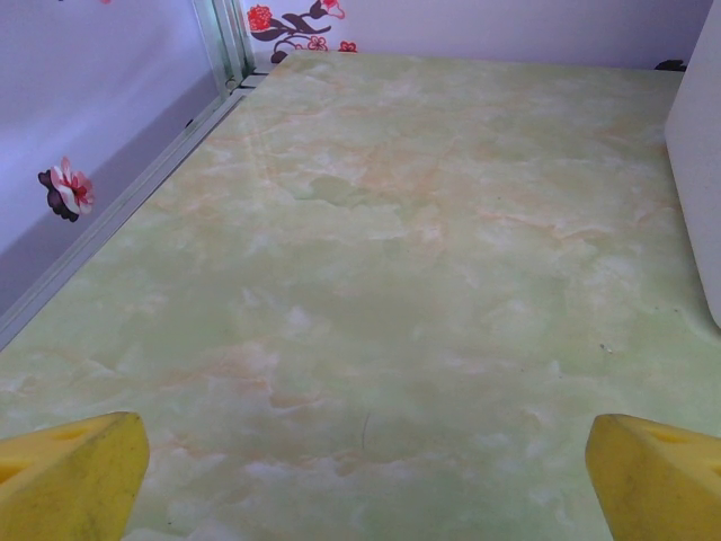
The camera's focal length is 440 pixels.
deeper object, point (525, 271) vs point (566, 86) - point (566, 86)
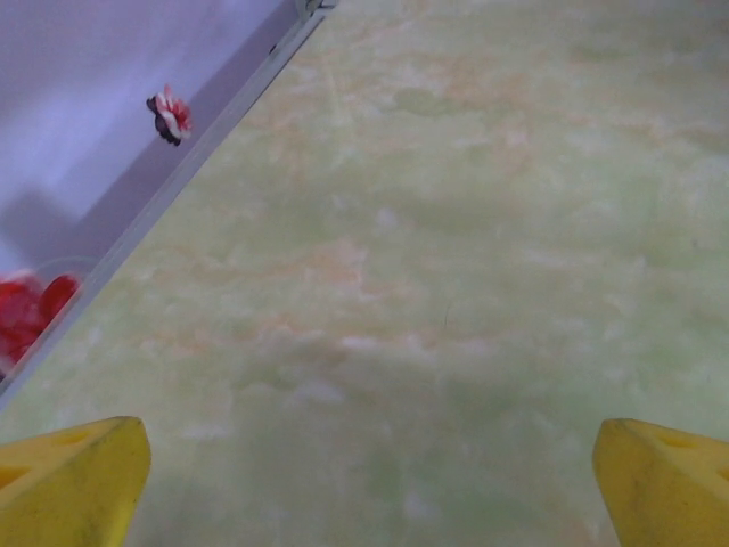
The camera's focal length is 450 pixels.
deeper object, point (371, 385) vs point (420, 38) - point (420, 38)
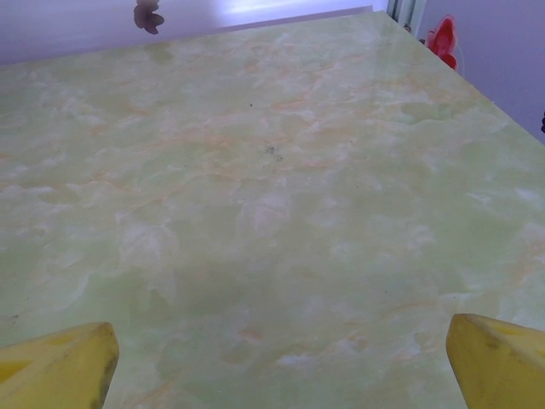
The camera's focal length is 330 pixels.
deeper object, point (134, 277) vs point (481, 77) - point (481, 77)
